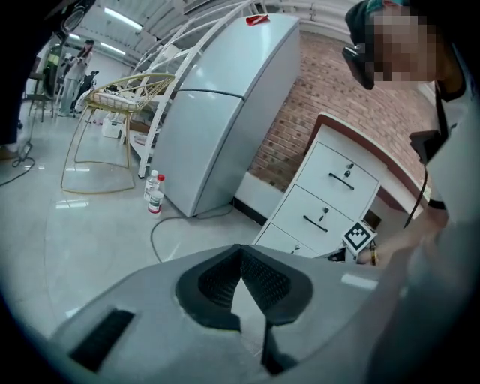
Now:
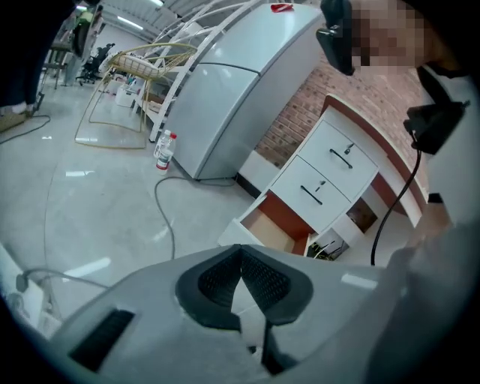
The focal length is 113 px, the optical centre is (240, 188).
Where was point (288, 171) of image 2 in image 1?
[288, 202]
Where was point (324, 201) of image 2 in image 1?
[329, 228]
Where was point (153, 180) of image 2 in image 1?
[147, 226]
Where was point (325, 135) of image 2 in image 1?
[322, 158]
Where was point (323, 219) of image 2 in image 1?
[330, 245]
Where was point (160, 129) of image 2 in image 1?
[148, 163]
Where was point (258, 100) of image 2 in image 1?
[245, 125]
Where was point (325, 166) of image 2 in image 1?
[326, 192]
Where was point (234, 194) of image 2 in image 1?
[234, 222]
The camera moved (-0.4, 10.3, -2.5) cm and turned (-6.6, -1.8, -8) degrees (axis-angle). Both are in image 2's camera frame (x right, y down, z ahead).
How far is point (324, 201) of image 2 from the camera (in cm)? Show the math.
Same point in image 1: (329, 228)
Lens distortion: too large to triangulate
Depth ≈ 38.7 cm
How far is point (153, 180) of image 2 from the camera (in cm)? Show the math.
Same point in image 1: (147, 226)
Lens distortion: too large to triangulate
Depth ≈ 46.2 cm
